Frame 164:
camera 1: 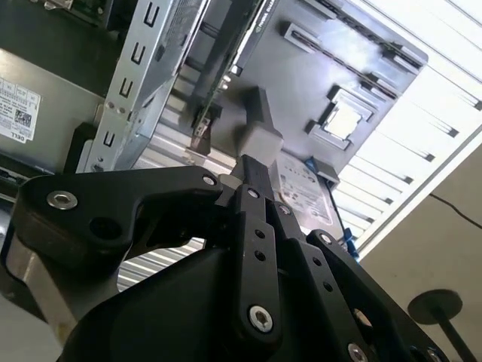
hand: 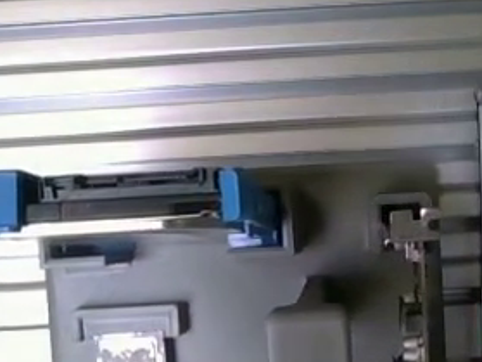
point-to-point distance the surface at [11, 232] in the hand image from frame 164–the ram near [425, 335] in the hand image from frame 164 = 16.9 cm
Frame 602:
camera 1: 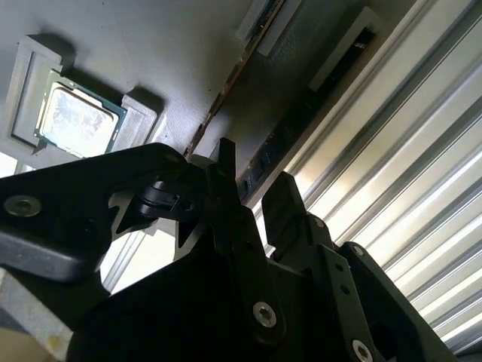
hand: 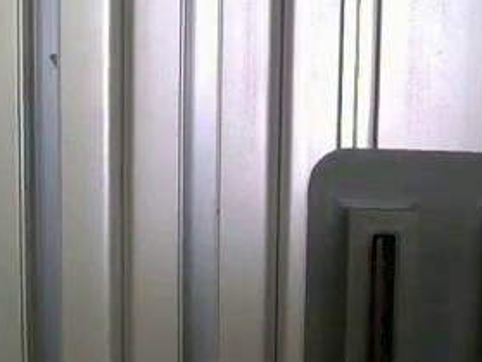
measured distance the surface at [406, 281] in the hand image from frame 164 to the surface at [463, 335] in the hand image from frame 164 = 4.5 cm
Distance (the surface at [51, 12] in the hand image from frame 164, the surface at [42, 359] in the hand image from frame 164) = 19.1 cm
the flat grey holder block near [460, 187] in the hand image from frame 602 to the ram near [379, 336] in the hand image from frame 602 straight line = 4.4 cm
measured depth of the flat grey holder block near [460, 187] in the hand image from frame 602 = 16.2 cm
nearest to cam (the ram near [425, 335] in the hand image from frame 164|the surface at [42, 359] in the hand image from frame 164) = the ram near [425, 335] in the hand image from frame 164
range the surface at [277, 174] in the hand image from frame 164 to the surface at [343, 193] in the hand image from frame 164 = 3.7 cm
